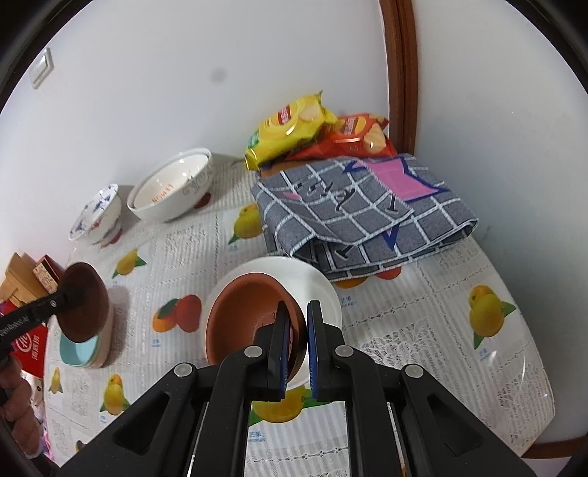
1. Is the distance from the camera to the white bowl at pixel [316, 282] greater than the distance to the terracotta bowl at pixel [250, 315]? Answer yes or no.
yes
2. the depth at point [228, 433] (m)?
approx. 0.041 m
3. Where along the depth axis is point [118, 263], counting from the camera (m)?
approx. 0.326 m
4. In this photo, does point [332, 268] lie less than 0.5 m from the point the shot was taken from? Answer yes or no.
yes
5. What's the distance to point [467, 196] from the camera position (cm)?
approx. 36.5 cm
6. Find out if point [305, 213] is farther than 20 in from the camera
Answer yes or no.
no
